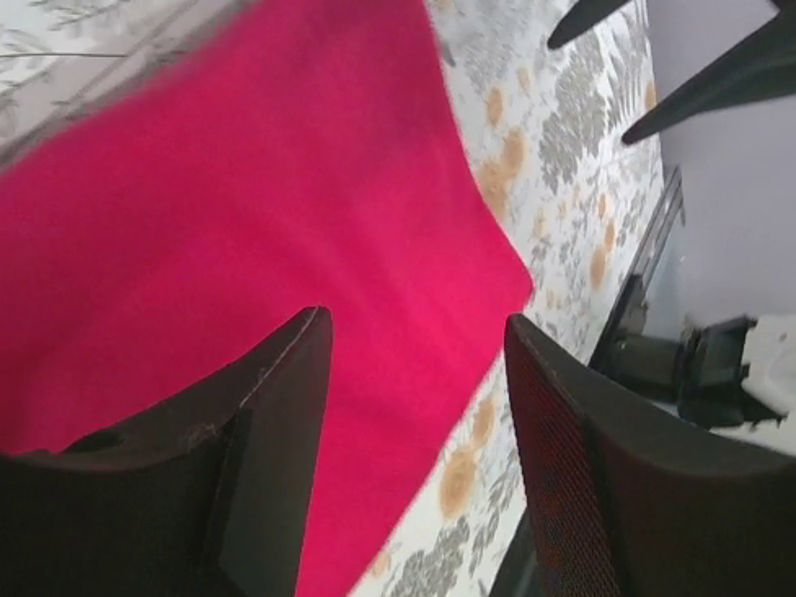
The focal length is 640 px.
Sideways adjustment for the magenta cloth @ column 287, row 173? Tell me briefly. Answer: 4 cm left, more or less.
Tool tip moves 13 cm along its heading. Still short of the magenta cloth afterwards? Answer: No.
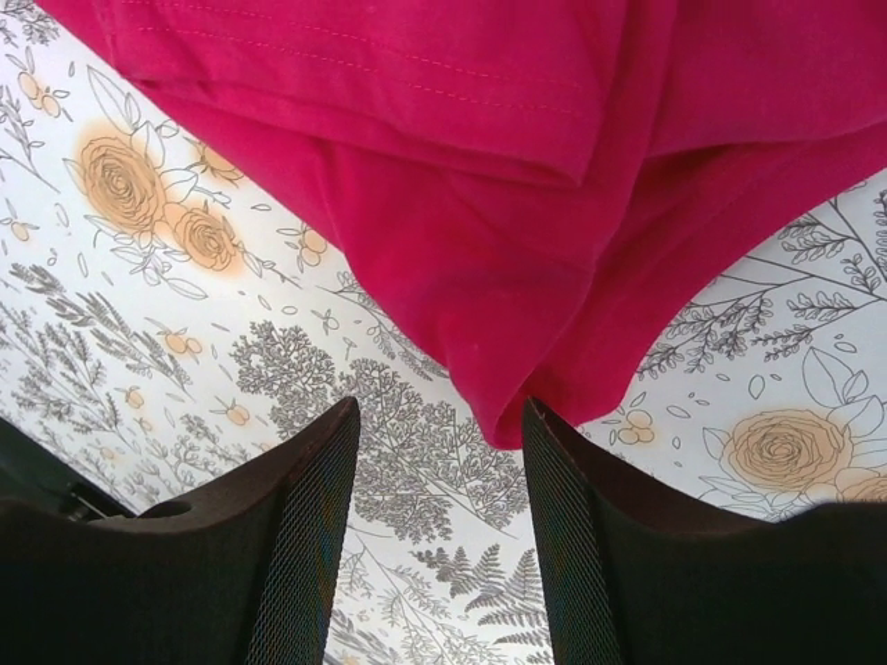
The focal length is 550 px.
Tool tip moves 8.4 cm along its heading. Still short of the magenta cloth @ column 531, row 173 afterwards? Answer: No.
